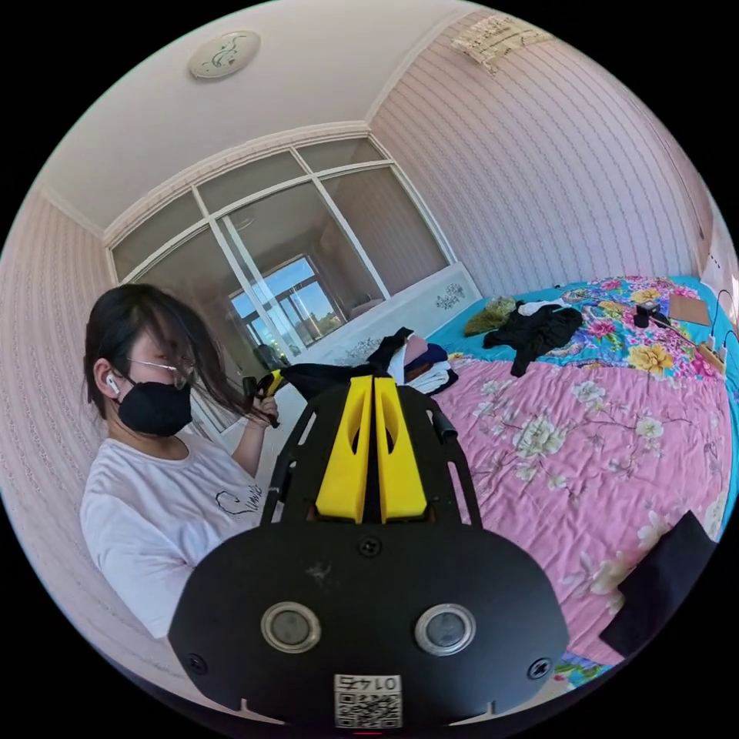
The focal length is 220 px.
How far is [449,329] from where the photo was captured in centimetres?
187.4

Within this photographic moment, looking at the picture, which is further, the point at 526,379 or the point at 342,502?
the point at 526,379

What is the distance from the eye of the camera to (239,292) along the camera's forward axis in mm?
1505

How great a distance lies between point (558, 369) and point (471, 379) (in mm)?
444

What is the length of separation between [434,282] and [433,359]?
3.953 feet

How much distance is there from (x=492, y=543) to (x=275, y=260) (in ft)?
6.549

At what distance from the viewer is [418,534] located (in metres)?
0.046

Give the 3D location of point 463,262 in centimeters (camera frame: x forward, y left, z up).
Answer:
(202.3, -98.3, 124.1)

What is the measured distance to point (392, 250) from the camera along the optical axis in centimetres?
188.3

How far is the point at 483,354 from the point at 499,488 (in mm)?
894

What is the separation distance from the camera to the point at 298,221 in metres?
1.518

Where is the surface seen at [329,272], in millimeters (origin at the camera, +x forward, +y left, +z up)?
(1743, 376, 927)

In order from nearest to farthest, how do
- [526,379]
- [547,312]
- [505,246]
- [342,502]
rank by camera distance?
[342,502], [526,379], [547,312], [505,246]

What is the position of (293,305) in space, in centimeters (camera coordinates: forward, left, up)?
(169.7, 66.1, 61.4)

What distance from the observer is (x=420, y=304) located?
6.276 feet

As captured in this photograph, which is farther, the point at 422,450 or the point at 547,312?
the point at 547,312

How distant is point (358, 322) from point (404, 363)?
773mm

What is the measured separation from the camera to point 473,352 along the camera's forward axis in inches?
52.05

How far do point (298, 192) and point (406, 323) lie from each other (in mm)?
1547

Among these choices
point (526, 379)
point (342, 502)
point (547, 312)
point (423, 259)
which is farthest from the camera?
point (423, 259)

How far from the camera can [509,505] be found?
1.502 ft

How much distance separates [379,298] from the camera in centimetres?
189.0
